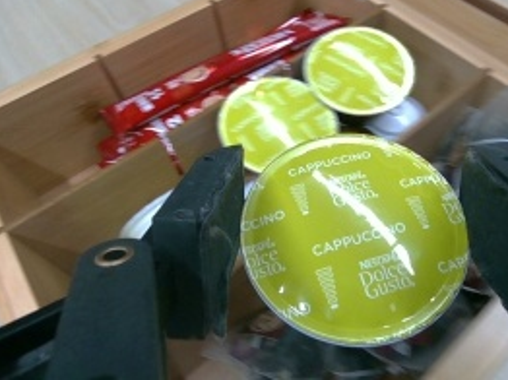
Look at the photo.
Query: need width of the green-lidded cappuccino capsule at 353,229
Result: It's about 4.3 centimeters across.
